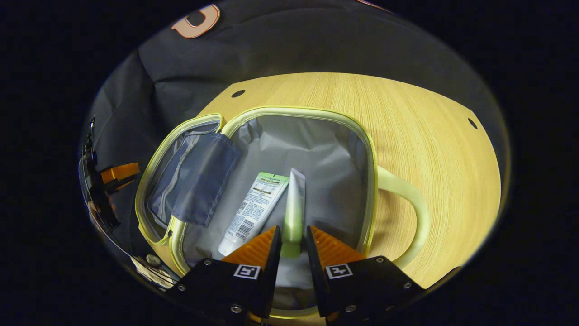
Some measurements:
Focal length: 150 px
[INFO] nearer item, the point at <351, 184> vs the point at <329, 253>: The point at <329, 253>.
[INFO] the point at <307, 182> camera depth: 8 inches.
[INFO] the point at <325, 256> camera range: 3 inches.
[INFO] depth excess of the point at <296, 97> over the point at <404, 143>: 5 inches.
